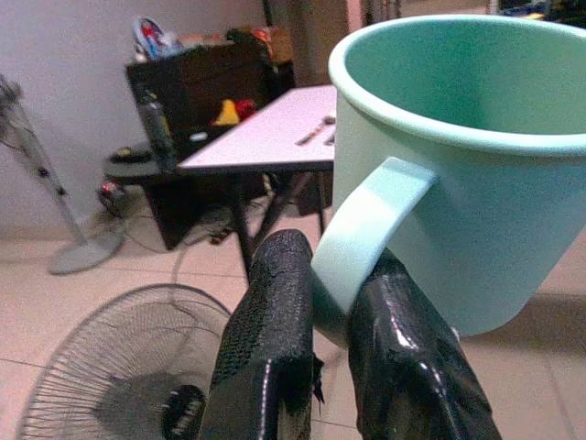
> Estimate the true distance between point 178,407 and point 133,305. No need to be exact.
Around 20 centimetres
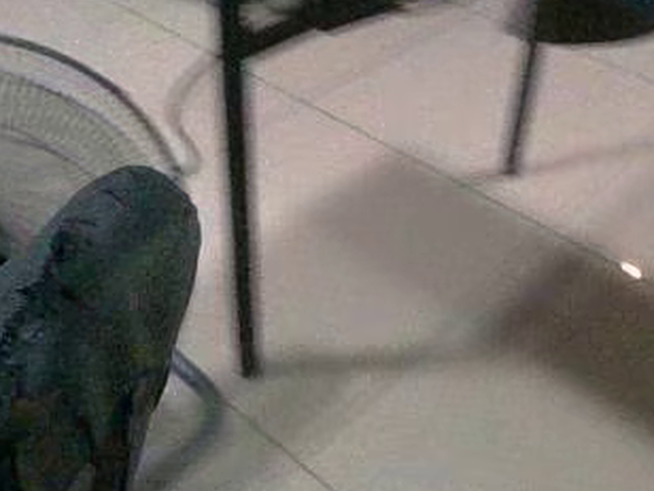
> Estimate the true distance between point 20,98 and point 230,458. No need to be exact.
Around 48 centimetres
